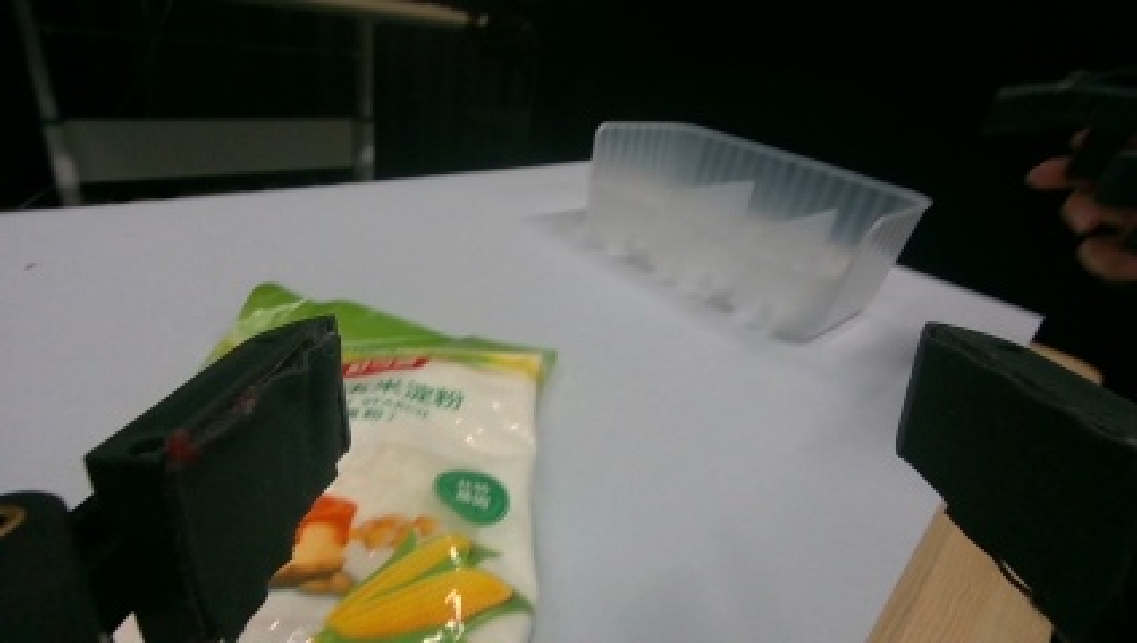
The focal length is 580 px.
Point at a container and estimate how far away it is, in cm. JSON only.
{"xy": [746, 253], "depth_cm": 38.9}
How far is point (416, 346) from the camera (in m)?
0.283
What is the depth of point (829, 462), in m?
0.286
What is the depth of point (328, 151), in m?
1.824
